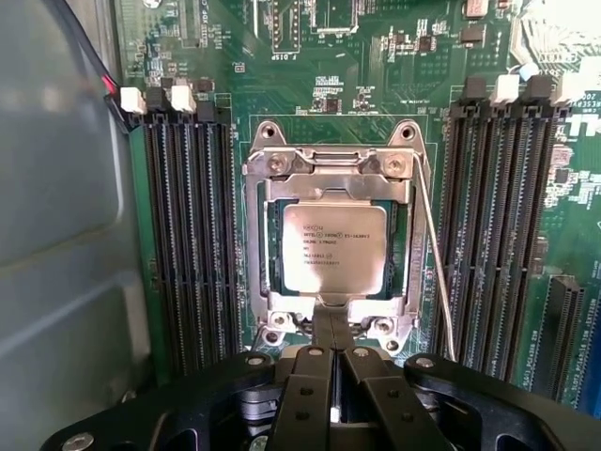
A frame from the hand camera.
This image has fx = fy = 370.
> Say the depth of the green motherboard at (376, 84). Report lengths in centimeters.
14.4 cm or so.
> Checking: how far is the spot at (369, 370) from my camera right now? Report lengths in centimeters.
10.2 cm or so.
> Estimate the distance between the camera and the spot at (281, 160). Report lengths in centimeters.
It's about 15.0 cm away.
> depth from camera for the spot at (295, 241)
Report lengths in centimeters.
About 15.6 cm.
